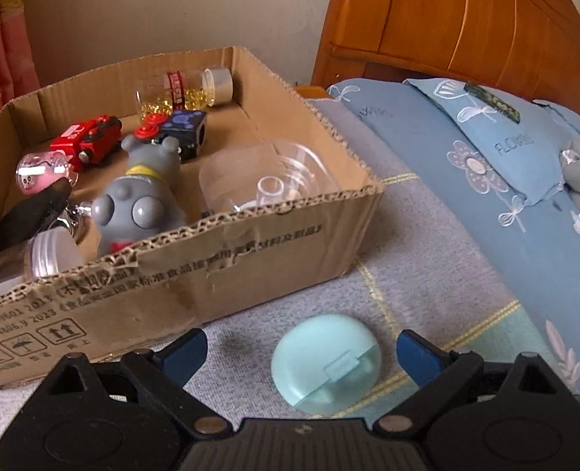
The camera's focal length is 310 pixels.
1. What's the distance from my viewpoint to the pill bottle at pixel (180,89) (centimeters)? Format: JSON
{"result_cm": 24.7}
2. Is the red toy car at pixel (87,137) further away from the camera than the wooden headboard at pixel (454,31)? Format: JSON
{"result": false}
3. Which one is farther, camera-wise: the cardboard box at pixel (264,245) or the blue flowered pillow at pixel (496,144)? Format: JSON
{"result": "blue flowered pillow"}
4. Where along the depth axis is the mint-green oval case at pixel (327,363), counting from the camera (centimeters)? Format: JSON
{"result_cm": 14.2}
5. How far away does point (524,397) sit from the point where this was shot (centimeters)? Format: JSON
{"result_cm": 5.4}
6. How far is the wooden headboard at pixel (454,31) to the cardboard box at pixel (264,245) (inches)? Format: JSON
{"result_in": 34.5}
